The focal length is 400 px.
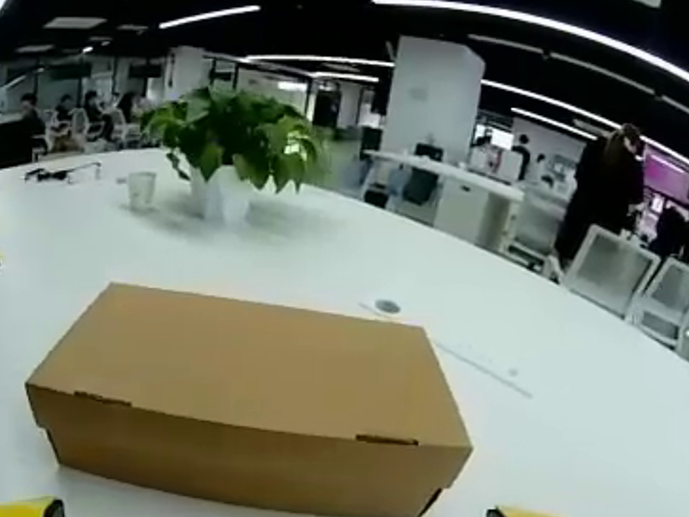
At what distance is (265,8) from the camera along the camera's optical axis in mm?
4835

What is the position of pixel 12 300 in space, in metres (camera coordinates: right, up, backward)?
(-0.442, -0.039, -0.402)

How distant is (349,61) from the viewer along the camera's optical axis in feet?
19.007

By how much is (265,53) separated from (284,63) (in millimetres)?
374

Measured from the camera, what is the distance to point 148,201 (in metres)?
0.840

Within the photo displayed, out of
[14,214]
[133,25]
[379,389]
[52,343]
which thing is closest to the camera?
[379,389]

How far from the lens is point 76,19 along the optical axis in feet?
14.046

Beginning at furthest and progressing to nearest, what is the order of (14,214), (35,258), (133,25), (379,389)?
(133,25)
(14,214)
(35,258)
(379,389)

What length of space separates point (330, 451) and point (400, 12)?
5.712 metres

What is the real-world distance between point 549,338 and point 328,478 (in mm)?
558

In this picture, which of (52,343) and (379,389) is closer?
(379,389)

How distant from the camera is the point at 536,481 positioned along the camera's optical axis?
12.58 inches

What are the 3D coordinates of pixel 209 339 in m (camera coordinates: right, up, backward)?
(-0.099, -0.059, -0.278)

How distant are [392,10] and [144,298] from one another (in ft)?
18.351

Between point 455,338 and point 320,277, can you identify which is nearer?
point 455,338

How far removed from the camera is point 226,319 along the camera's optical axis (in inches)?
12.20

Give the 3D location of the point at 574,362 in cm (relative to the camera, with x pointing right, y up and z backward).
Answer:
(39.1, -15.2, -57.5)

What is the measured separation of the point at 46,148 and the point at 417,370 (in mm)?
5816

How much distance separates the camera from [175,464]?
219 millimetres

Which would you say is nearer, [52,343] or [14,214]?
[52,343]

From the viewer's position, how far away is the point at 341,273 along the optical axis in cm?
68.9

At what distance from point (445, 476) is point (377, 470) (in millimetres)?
50

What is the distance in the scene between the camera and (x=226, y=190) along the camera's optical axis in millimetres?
806
